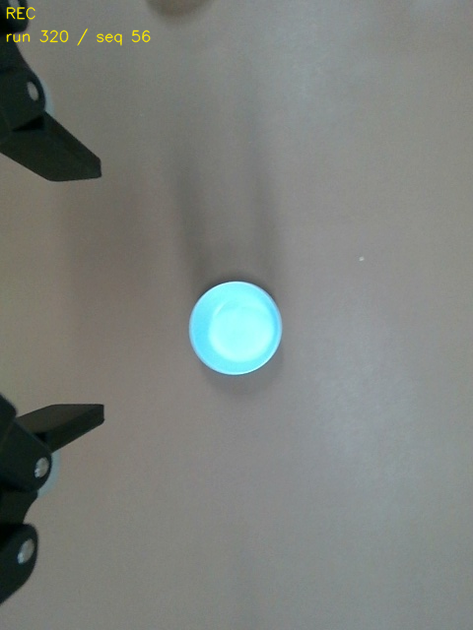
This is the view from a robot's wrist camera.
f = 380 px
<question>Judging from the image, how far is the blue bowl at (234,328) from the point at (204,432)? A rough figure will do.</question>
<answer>~16 cm</answer>
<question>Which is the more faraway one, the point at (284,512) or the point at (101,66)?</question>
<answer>the point at (101,66)</answer>
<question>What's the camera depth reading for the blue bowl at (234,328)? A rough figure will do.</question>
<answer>~54 cm</answer>
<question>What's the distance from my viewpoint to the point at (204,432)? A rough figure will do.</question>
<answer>~54 cm</answer>
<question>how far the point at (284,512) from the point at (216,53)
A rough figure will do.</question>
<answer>~67 cm</answer>
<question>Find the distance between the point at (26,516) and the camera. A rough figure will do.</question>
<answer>~59 cm</answer>
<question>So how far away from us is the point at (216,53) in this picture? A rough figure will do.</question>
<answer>~57 cm</answer>
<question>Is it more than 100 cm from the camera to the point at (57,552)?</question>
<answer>no</answer>
